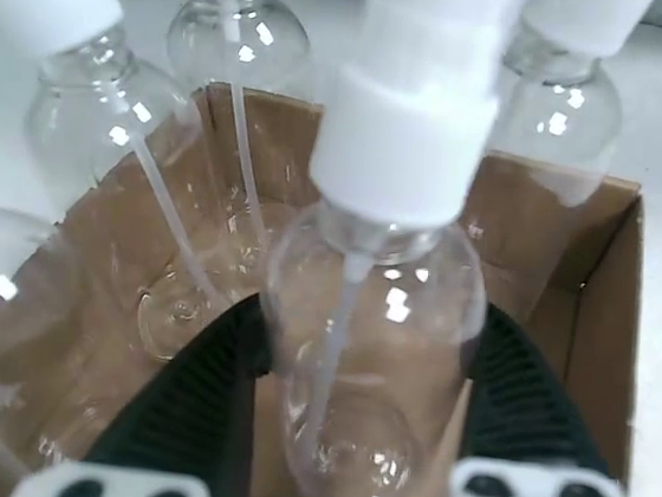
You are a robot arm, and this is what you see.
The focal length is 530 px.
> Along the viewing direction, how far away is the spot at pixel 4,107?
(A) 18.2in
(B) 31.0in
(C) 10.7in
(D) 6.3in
(C) 10.7in
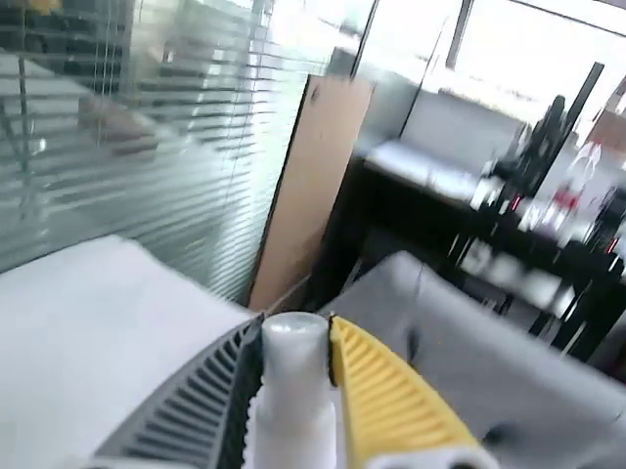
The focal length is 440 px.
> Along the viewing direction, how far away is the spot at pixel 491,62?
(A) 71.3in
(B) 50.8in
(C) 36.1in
(A) 71.3in
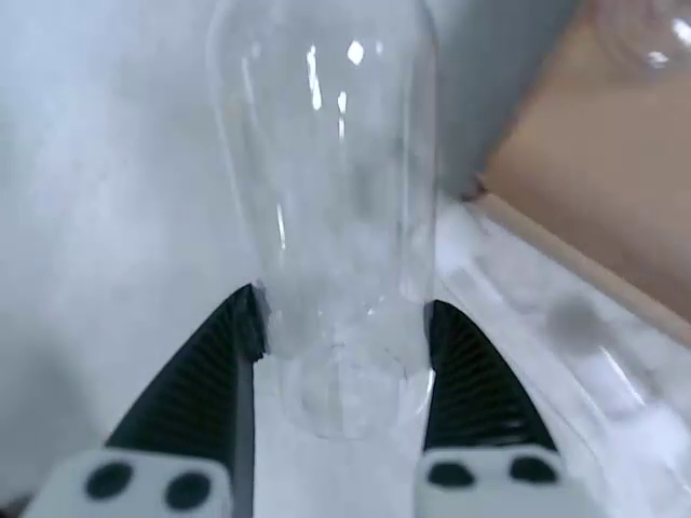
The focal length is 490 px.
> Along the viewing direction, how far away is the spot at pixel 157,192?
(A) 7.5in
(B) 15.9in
(A) 7.5in
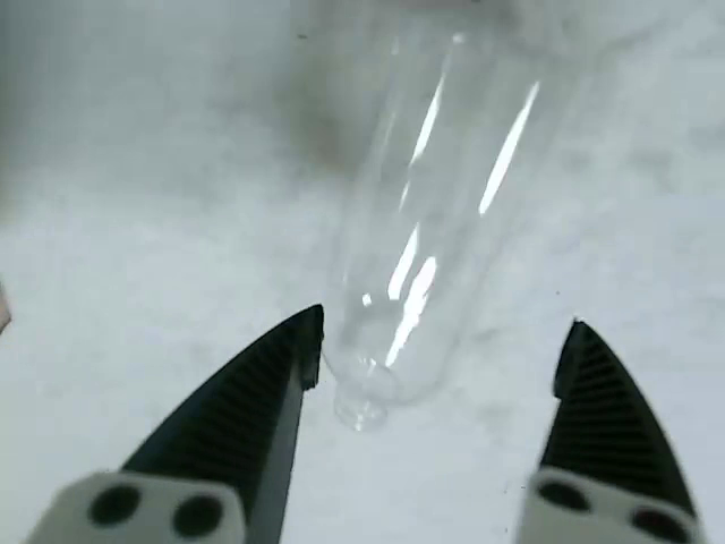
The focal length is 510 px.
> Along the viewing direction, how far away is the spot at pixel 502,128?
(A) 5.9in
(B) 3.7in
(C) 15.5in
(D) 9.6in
(A) 5.9in
